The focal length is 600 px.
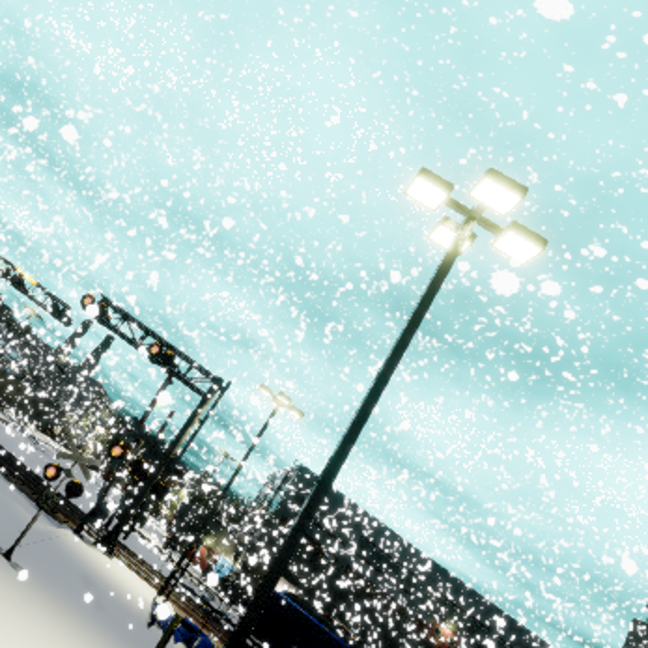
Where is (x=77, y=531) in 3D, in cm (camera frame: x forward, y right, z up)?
(2481, -1027, -828)

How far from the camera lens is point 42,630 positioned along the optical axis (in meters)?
11.2

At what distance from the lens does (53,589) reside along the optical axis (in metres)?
14.4

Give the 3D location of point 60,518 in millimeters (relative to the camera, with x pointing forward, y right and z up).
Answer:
(26931, -11975, -8502)

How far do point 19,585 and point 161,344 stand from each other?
1761cm

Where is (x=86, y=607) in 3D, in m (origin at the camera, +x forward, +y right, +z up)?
(15.29, -5.98, -6.82)

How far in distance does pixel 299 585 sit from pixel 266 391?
141 ft

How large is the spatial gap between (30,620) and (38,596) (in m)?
1.88

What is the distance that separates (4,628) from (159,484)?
1728cm

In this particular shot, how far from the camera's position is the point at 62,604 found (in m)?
13.9

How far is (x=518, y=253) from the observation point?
11.3 meters

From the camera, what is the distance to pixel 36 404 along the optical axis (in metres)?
64.7

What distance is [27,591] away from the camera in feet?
41.4

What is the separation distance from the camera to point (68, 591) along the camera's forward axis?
604 inches

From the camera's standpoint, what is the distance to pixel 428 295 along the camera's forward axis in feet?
34.1

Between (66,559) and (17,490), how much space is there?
354 inches

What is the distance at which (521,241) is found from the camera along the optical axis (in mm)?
10979
